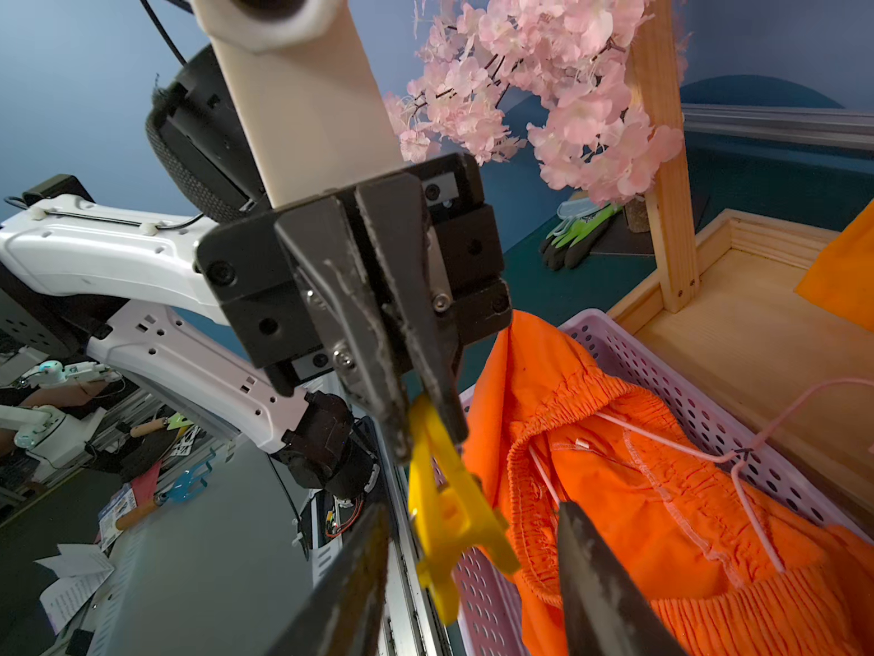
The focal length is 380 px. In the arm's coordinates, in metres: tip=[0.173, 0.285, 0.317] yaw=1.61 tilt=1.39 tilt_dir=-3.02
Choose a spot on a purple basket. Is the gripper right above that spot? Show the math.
Purple basket: pixel (701, 420)
Spot straight below the gripper: below the picture
Offset right in the picture ~ 0.116 m
Offset up in the picture ~ 0.168 m
Picture right, in the arm's axes = (cos(yaw), sin(yaw)) = (cos(1.61), sin(1.61)) = (-0.039, 0.999)
Picture up, in the arm's axes = (-sin(yaw), cos(yaw)) = (-0.999, -0.039)
Move = offset right * picture right + offset up * picture up = 0.116 * (-0.039, 0.999) + 0.168 * (-0.999, -0.039) = (-0.172, 0.109) m
Goal = tip + move = (0.173, 0.285) + (-0.172, 0.109) = (0.001, 0.394) m
Distance to move = sqrt((-0.172)**2 + 0.109**2) = 0.204 m
Lined up (within 0.02 m)? 0.204 >= 0.02, so no
